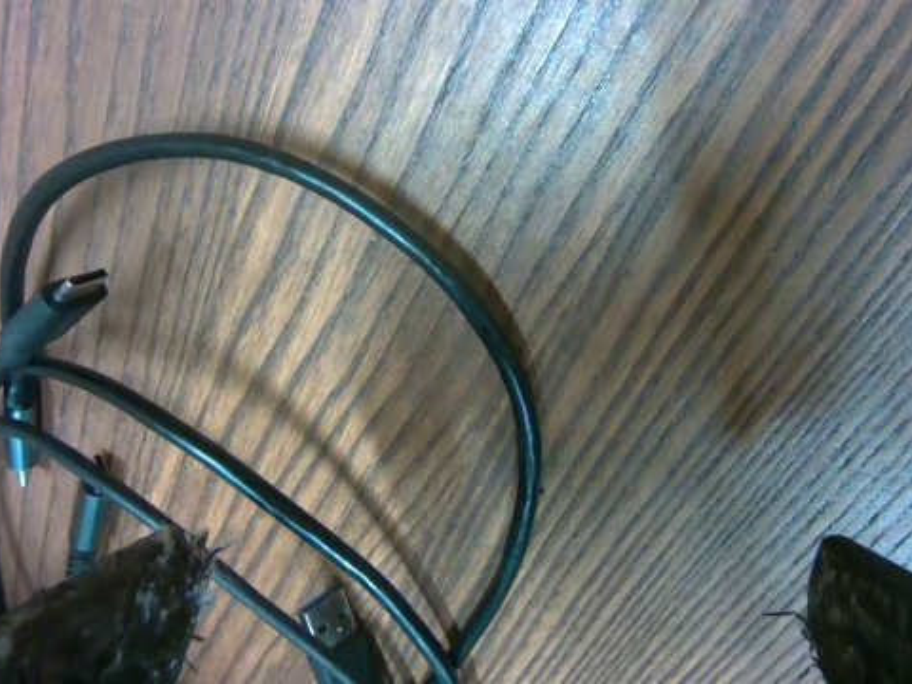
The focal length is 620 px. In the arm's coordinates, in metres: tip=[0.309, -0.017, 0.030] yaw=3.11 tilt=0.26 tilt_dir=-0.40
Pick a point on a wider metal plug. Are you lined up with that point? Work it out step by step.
Wider metal plug: at (333, 622)
Where the gripper would land: (560, 442)
Error right in the image: about -0.059 m
Error up in the image: about -0.062 m
Image right, in the arm's axes = (cos(yaw), sin(yaw)) = (cos(3.11), sin(3.11)) = (-1.000, 0.032)
Image up, in the arm's axes = (-sin(yaw), cos(yaw)) = (-0.032, -1.000)
Move = error right * image right + error up * image up = -0.059 * (-1.000, 0.032) + (-0.062) * (-0.032, -1.000) = (0.061, 0.060) m
Goal = tip + move = (0.309, -0.017) + (0.061, 0.060) = (0.370, 0.043) m
Distance to move = sqrt(0.061^2 + 0.060^2) = 0.086 m
Lined up (within 0.02 m)? 0.086 >= 0.02, so no
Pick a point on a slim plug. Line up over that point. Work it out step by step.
Slim plug: at (73, 295)
Where the gripper would land: (560, 442)
Error right in the image: about -0.102 m
Error up in the image: about 0.030 m
Image right, in the arm's axes = (cos(yaw), sin(yaw)) = (cos(3.11), sin(3.11)) = (-1.000, 0.032)
Image up, in the arm's axes = (-sin(yaw), cos(yaw)) = (-0.032, -1.000)
Move = error right * image right + error up * image up = -0.102 * (-1.000, 0.032) + 0.030 * (-0.032, -1.000) = (0.101, -0.033) m
Goal = tip + move = (0.309, -0.017) + (0.101, -0.033) = (0.410, -0.050) m
Distance to move = sqrt(0.101^2 + (-0.033)^2) = 0.106 m
Already lined up (within 0.02 m)? 0.106 >= 0.02, so no
